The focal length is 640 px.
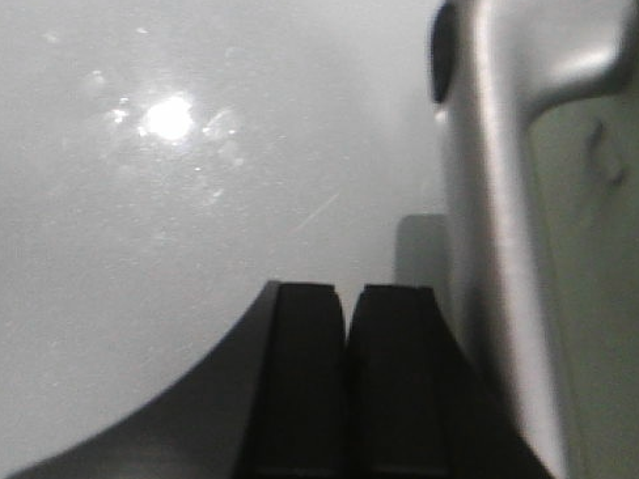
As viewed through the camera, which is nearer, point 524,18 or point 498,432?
point 498,432

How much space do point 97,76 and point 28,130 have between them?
4.5 centimetres

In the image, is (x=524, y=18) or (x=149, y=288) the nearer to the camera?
(x=524, y=18)

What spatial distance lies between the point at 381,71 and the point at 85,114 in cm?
16.9

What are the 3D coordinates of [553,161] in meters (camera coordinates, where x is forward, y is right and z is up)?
(0.164, 0.061, 0.020)

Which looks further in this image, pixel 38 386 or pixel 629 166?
pixel 38 386

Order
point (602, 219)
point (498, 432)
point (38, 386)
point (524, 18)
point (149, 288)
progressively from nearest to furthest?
1. point (498, 432)
2. point (524, 18)
3. point (602, 219)
4. point (38, 386)
5. point (149, 288)

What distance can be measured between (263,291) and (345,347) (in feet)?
0.065

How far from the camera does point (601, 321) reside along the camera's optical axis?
14.5cm

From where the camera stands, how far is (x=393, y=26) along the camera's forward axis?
394 millimetres

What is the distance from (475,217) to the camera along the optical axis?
0.373 ft

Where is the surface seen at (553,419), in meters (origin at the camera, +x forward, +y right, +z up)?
(0.101, 0.036, -0.028)

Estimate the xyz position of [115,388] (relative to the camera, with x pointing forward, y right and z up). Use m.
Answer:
(0.304, -0.092, -0.067)

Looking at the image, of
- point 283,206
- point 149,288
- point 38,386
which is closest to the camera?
point 38,386

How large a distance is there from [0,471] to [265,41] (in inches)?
9.90

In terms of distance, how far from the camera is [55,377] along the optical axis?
0.987ft

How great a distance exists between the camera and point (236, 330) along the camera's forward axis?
0.100 meters

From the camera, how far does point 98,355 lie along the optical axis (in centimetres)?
30.7

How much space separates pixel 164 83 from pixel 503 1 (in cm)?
26.5

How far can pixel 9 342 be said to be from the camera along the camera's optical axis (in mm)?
301

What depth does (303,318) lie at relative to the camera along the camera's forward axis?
0.107m

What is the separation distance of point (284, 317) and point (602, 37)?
3.19 inches

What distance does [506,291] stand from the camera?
4.23 inches
